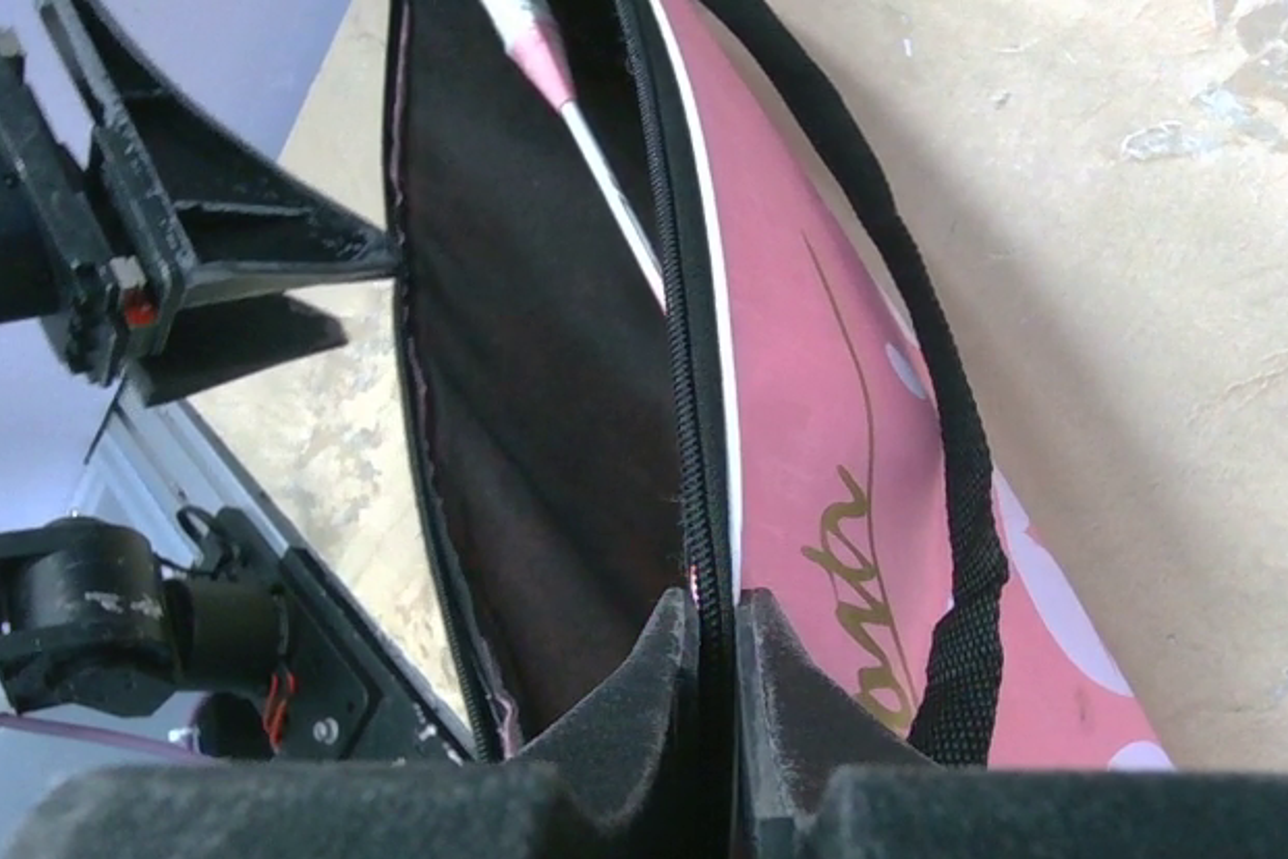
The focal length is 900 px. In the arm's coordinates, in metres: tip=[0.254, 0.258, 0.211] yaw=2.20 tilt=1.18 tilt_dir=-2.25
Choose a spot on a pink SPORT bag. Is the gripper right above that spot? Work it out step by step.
Pink SPORT bag: pixel (722, 445)
Where the gripper would land: (1034, 652)
Error right in the picture ~ 0.002 m
Error up in the picture ~ 0.026 m
Picture right, in the arm's axes = (cos(yaw), sin(yaw)) = (cos(2.20), sin(2.20)) = (-0.589, 0.808)
Picture up, in the arm's axes = (-sin(yaw), cos(yaw)) = (-0.808, -0.589)
Move = error right * picture right + error up * picture up = 0.002 * (-0.589, 0.808) + 0.026 * (-0.808, -0.589) = (-0.022, -0.014) m
Goal = tip + move = (0.254, 0.258) + (-0.022, -0.014) = (0.232, 0.244) m
Distance to move = sqrt((-0.022)**2 + (-0.014)**2) = 0.026 m
Lined up (within 0.02 m)? 0.026 >= 0.02, so no
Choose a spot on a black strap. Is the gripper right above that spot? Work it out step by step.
Black strap: pixel (838, 146)
Where the gripper would land: (1034, 652)
Error right in the picture ~ -0.057 m
Error up in the picture ~ 0.205 m
Picture right, in the arm's axes = (cos(yaw), sin(yaw)) = (cos(2.20), sin(2.20)) = (-0.589, 0.808)
Picture up, in the arm's axes = (-sin(yaw), cos(yaw)) = (-0.808, -0.589)
Move = error right * picture right + error up * picture up = -0.057 * (-0.589, 0.808) + 0.205 * (-0.808, -0.589) = (-0.132, -0.167) m
Goal = tip + move = (0.254, 0.258) + (-0.132, -0.167) = (0.122, 0.091) m
Distance to move = sqrt((-0.132)**2 + (-0.167)**2) = 0.213 m
Lined up (within 0.02 m)? 0.213 >= 0.02, so no
